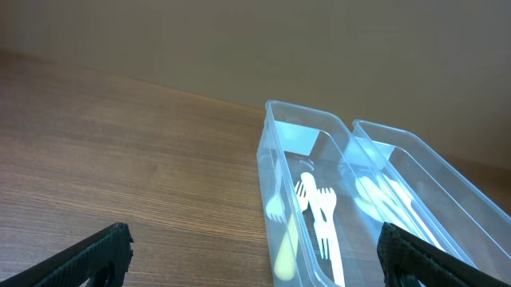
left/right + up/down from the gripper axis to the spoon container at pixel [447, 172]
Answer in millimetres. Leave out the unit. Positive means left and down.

-297, 143

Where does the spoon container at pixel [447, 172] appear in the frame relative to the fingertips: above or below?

Above.

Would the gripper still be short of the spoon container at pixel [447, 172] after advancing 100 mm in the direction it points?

Yes.

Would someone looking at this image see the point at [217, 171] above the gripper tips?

Yes.

